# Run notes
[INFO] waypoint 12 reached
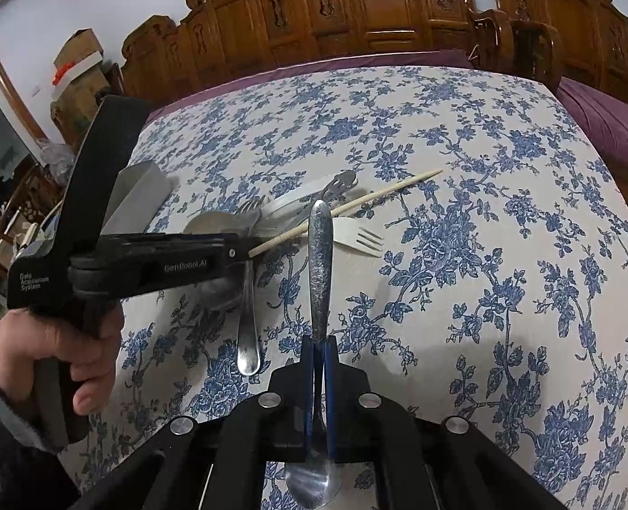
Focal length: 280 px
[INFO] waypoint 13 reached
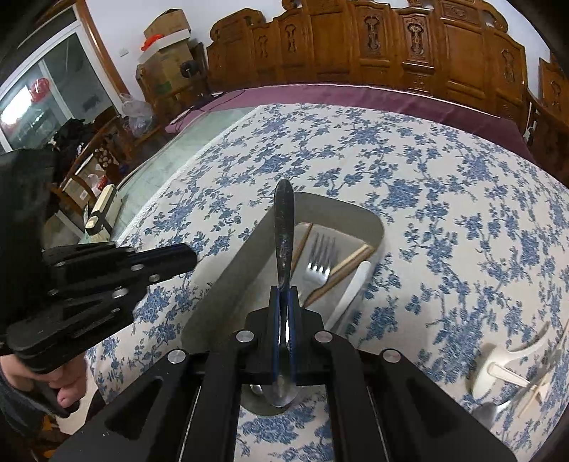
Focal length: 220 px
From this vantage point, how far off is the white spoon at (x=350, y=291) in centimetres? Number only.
20.9
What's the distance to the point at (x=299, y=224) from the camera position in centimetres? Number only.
28.2
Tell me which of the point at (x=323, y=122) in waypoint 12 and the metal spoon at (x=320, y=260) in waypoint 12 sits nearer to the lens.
metal spoon at (x=320, y=260) in waypoint 12
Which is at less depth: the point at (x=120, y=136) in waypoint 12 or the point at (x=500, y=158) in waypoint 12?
point at (x=120, y=136) in waypoint 12
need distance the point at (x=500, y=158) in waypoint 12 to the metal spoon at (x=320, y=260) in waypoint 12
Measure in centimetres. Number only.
24.9
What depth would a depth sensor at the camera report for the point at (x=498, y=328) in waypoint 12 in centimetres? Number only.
14.8
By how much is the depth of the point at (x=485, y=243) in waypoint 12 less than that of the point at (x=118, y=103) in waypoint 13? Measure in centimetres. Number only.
104.5
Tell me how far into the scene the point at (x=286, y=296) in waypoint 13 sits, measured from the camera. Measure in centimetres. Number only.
11.3
